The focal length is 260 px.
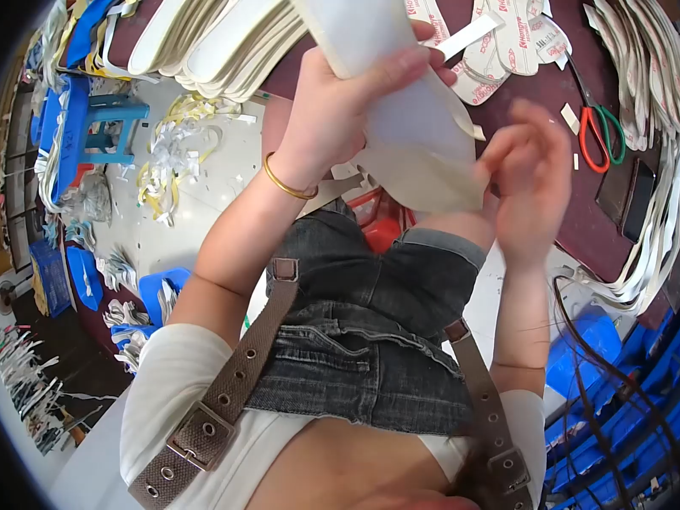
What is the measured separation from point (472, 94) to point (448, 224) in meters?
0.22

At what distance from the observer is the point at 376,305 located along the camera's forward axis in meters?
0.35

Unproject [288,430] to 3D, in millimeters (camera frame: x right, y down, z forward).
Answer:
(-38, 121, 148)

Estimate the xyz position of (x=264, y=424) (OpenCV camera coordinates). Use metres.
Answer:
(-0.053, 0.113, 0.143)

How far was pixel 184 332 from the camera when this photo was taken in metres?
0.18

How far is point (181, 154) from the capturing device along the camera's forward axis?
106.4cm

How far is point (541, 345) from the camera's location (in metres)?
0.23

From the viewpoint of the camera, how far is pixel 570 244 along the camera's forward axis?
0.32 meters

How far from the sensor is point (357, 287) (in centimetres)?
35.9

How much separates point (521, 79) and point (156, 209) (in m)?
1.58

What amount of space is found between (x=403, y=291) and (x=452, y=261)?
0.12 m

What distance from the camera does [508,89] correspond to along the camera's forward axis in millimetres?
235

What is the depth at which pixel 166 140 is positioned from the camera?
0.99 metres

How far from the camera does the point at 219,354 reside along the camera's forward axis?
0.18 m

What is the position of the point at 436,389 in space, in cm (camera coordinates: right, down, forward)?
(7.9, 11.5, 18.8)
